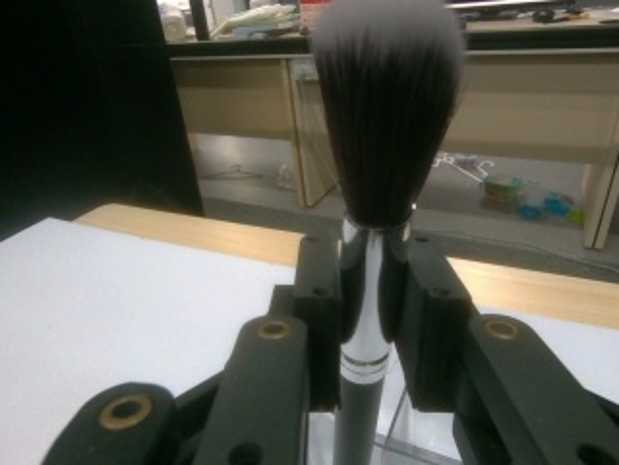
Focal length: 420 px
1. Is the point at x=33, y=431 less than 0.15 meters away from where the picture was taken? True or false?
false
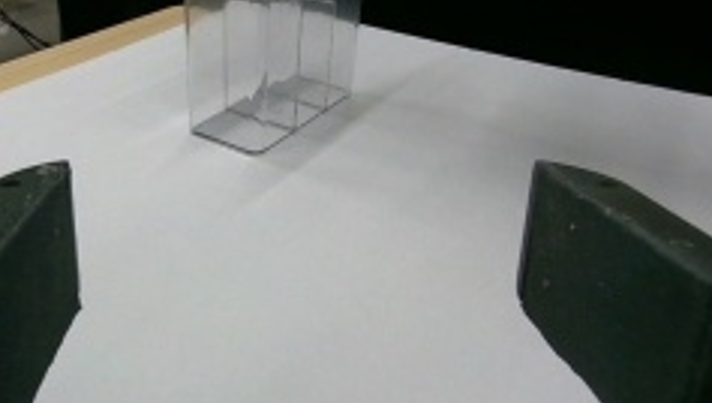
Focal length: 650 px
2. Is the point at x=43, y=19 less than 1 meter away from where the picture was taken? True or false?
false
